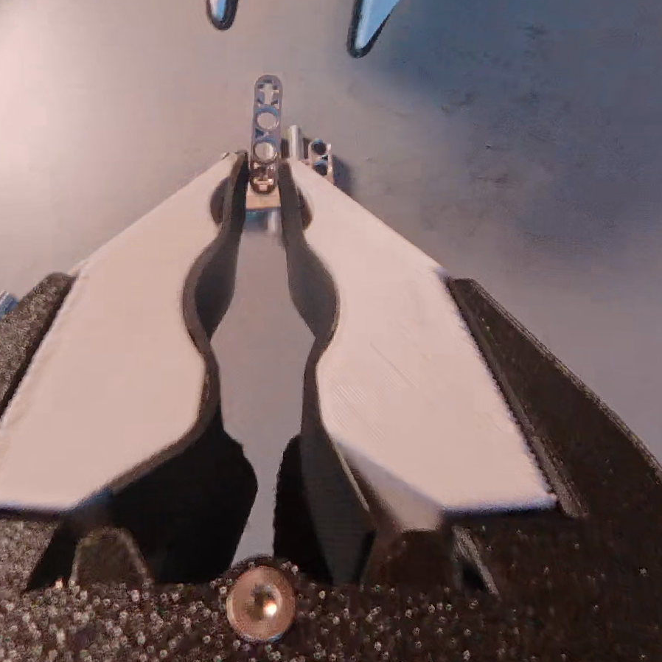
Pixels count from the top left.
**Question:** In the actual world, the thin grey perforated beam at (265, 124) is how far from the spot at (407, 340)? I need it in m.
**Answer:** 0.093 meters

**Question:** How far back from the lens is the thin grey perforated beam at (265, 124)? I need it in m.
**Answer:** 0.155 meters

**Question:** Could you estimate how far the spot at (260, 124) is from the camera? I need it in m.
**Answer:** 0.157 meters

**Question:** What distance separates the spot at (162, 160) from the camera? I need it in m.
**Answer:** 0.199 meters

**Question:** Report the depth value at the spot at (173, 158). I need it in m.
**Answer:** 0.199 meters

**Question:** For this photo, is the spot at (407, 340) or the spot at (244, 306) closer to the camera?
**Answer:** The spot at (407, 340)

